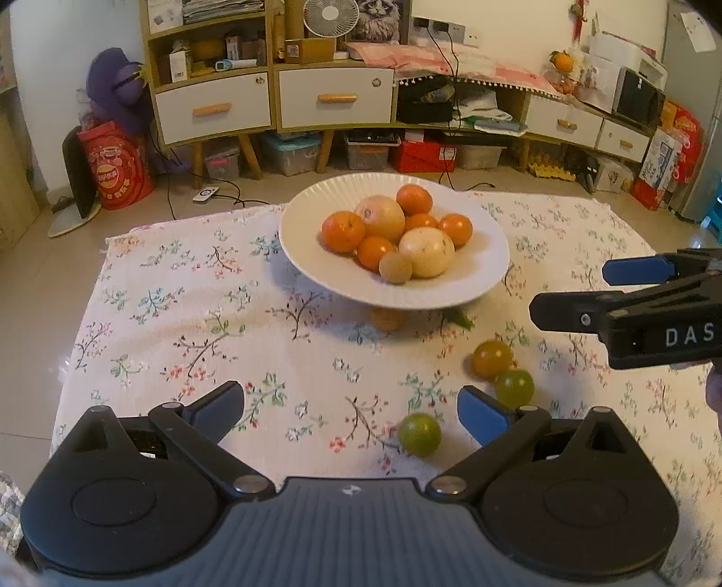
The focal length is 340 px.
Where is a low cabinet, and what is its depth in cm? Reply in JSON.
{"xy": [336, 97], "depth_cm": 88.5}
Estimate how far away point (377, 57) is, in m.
0.827
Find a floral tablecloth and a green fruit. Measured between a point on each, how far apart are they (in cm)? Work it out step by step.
Floral tablecloth: pixel (190, 316), depth ≈ 25.7 cm
Green fruit: pixel (419, 434), depth ≈ 18.5 cm
Gap in the image plane ≈ 18.6 cm
Depth gap = 25.7 - 18.5 = 7.2 cm
Distance = √(gap in the image plane² + depth gap²) = √(18.6² + 7.2²) = 19.9 cm
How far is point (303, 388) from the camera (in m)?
0.227
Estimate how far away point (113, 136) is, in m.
0.809
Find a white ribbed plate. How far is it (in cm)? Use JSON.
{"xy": [478, 289], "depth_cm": 24.3}
